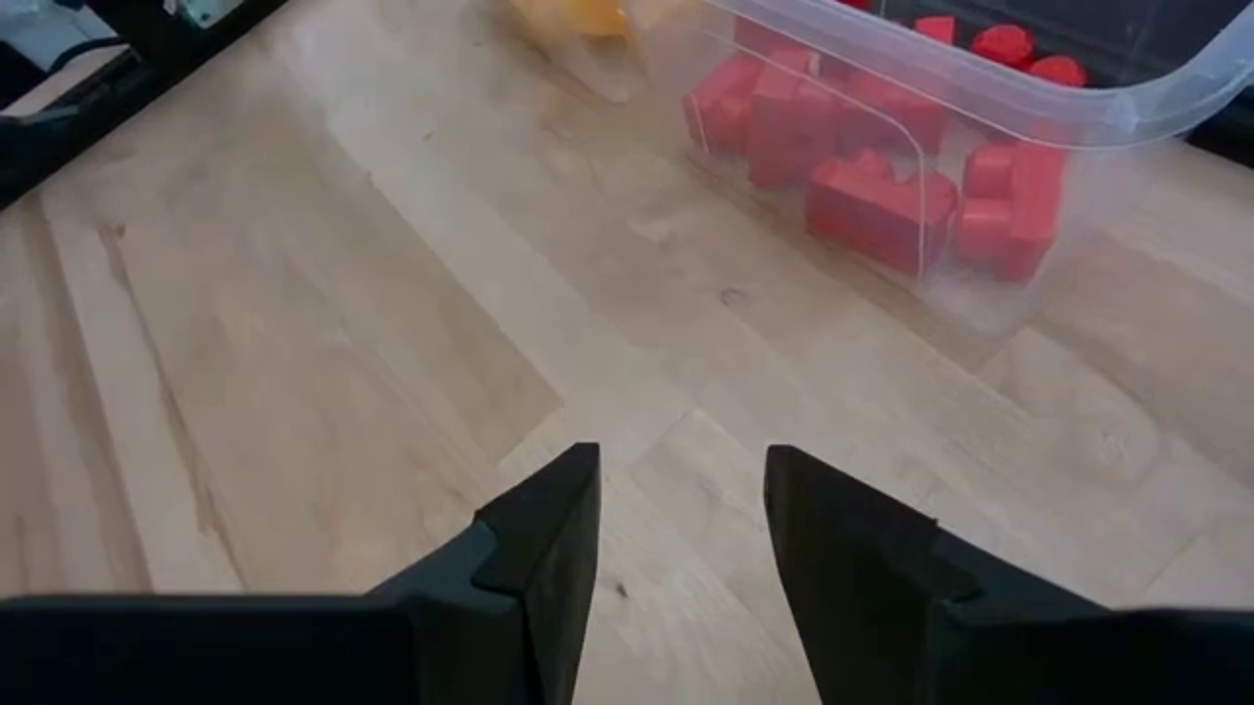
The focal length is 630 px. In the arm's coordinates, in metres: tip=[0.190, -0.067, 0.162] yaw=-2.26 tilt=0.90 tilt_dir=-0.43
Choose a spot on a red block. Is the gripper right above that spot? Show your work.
Red block: pixel (882, 214)
Spot straight below the gripper: (791, 597)
Gap right in the image: about 0.061 m
Gap up in the image: about 0.149 m
Image right, in the arm's axes = (cos(yaw), sin(yaw)) = (cos(-2.26), sin(-2.26)) = (-0.636, -0.772)
Image up, in the arm's axes = (-sin(yaw), cos(yaw)) = (0.772, -0.636)
Move = gap right * image right + gap up * image up = 0.061 * (-0.636, -0.772) + 0.149 * (0.772, -0.636) = (0.076, -0.142) m
Target = tip + move = (0.190, -0.067) + (0.076, -0.142) = (0.266, -0.209) m
Length of the move = sqrt(0.076^2 + (-0.142)^2) = 0.161 m
Lined up (within 0.02 m)? 0.161 >= 0.02, so no
